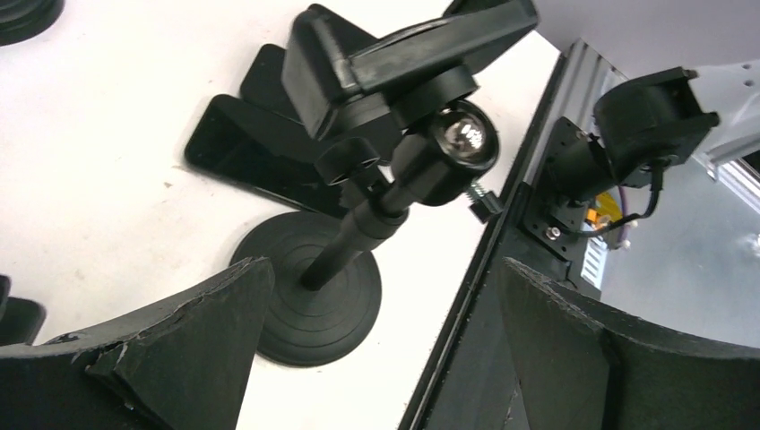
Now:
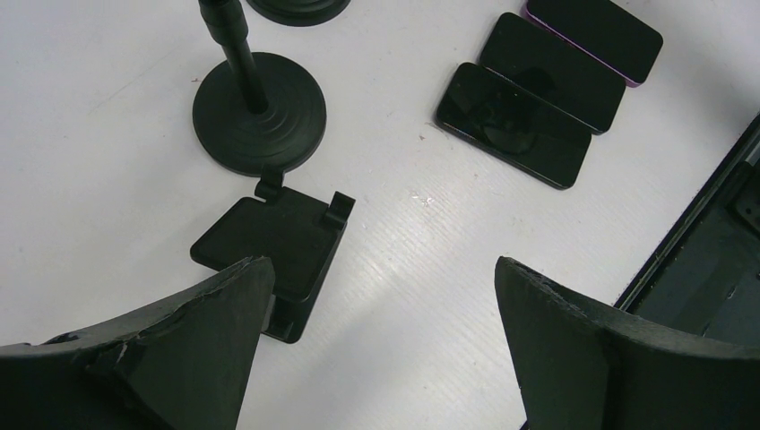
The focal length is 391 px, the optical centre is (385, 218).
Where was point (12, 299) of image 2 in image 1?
out of view
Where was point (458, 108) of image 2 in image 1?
[213, 146]
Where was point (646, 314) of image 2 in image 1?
[467, 353]
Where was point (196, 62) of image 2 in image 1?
out of view
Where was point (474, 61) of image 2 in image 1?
[233, 93]
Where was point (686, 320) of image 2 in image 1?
[506, 348]
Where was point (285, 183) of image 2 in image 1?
out of view
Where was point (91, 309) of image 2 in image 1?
out of view
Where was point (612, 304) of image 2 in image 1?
[430, 349]
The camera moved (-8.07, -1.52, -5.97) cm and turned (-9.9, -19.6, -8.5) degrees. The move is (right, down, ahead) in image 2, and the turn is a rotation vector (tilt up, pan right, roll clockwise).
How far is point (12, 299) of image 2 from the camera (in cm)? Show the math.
Same point in image 1: out of view, so can't triangulate
Depth by eye ≈ 29.9 cm
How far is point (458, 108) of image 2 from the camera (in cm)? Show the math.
Same point in image 1: (213, 146)
Lens distortion: small
Corrected for the turn = (213, 146) rotated by (9.9, 19.6, 8.5) degrees = (369, 67)
Shift in x = 369 - 458 = -89 px
Pixels from centre = 369 - 385 = -16 px
Depth = (focal length * move right - pixels from centre * move ahead) / shift = (391 * (-8.07) - (-16) * (-5.97)) / (-89) = (-3155.37 - 95.52) / (-89) = -3250.89 / (-89) = 36.5 cm
